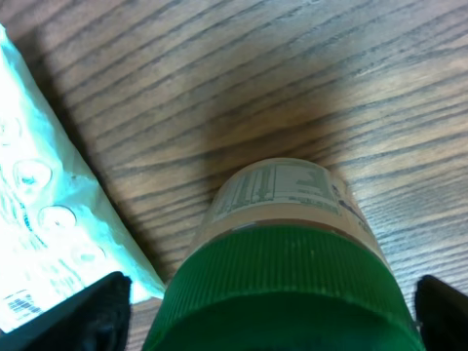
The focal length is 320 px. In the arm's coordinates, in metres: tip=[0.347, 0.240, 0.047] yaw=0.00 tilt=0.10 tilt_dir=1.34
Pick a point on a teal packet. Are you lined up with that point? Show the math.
Teal packet: pixel (30, 224)
Spot straight below the gripper: (278, 212)
Error right in the picture ≈ -0.094 m
Error up in the picture ≈ 0.007 m, ignoring height (the point only appears below the landing spot because of the viewpoint)
Picture right, in the arm's axes = (cos(yaw), sin(yaw)) = (cos(0.00), sin(0.00)) = (1.000, 0.000)
Picture up, in the arm's axes = (-sin(yaw), cos(yaw)) = (0.000, 1.000)
Move = error right × picture right + error up × picture up = -0.094 × (1.000, 0.000) + 0.007 × (0.000, 1.000) = (-0.094, 0.007) m
Goal = tip + move = (0.347, 0.240) + (-0.094, 0.007) = (0.253, 0.247) m
Length of the move = √((-0.094)² + 0.007²) = 0.094 m
Lined up (within 0.02 m)? 0.094 ≥ 0.02, so no
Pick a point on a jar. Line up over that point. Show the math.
Jar: pixel (279, 199)
Spot straight below the gripper: (278, 212)
Error right in the picture ≈ 0.000 m
Error up in the picture ≈ 0.028 m
Picture right, in the arm's axes = (cos(yaw), sin(yaw)) = (cos(0.00), sin(0.00)) = (1.000, 0.000)
Picture up, in the arm's axes = (-sin(yaw), cos(yaw)) = (0.000, 1.000)
Move = error right × picture right + error up × picture up = 0.000 × (1.000, 0.000) + 0.028 × (0.000, 1.000) = (0.000, 0.028) m
Goal = tip + move = (0.347, 0.240) + (0.000, 0.028) = (0.347, 0.268) m
Length of the move = √(0.000² + 0.028²) = 0.028 m
Lined up before moving (within 0.02 m)? 0.028 ≥ 0.02, so no
